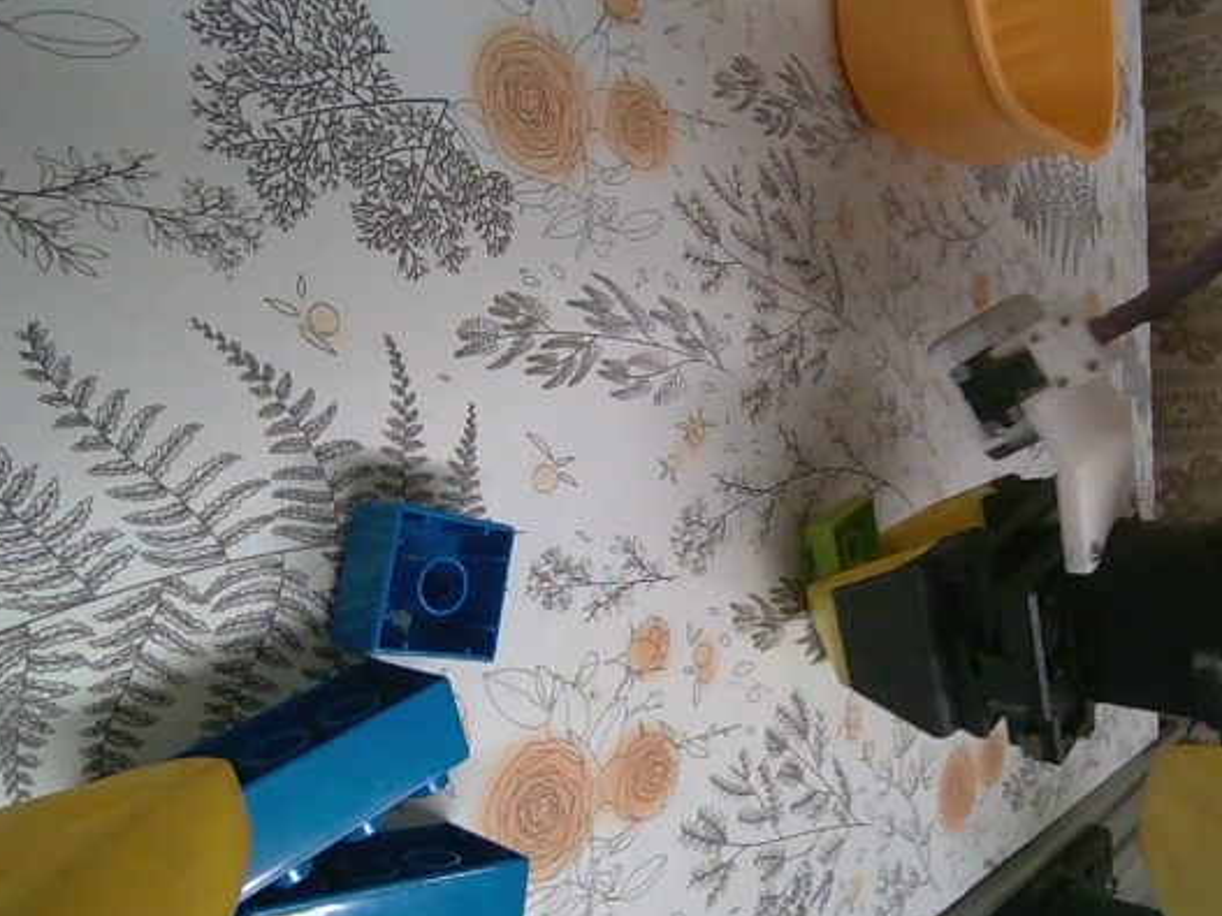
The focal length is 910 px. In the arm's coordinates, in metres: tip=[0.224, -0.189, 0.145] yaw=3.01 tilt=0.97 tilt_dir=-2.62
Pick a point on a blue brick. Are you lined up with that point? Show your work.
Blue brick: pixel (372, 738)
Going straight down, the gripper lands at: (197, 671)
Gap right in the picture ~ 0.021 m
Gap up in the picture ~ -0.012 m
Picture right, in the arm's axes = (cos(yaw), sin(yaw)) = (cos(3.01), sin(3.01)) = (-0.991, 0.131)
Picture up, in the arm's axes = (-sin(yaw), cos(yaw)) = (-0.131, -0.991)
Move = gap right * picture right + gap up * picture up = 0.021 * (-0.991, 0.131) + (-0.012) * (-0.131, -0.991) = (-0.019, 0.015) m
Goal = tip + move = (0.224, -0.189) + (-0.019, 0.015) = (0.205, -0.174) m
Distance to move = sqrt((-0.019)**2 + 0.015**2) = 0.024 m
Lined up (within 0.02 m)? 0.024 >= 0.02, so no
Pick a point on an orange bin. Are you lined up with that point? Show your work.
Orange bin: pixel (975, 73)
Going straight down, the gripper lands at: (197, 671)
Gap right in the picture ~ 0.236 m
Gap up in the picture ~ 0.190 m
Picture right, in the arm's axes = (cos(yaw), sin(yaw)) = (cos(3.01), sin(3.01)) = (-0.991, 0.131)
Picture up, in the arm's axes = (-sin(yaw), cos(yaw)) = (-0.131, -0.991)
Move = gap right * picture right + gap up * picture up = 0.236 * (-0.991, 0.131) + 0.190 * (-0.131, -0.991) = (-0.259, -0.157) m
Goal = tip + move = (0.224, -0.189) + (-0.259, -0.157) = (-0.035, -0.346) m
Distance to move = sqrt((-0.259)**2 + (-0.157)**2) = 0.303 m
Lined up (within 0.02 m)? 0.303 >= 0.02, so no
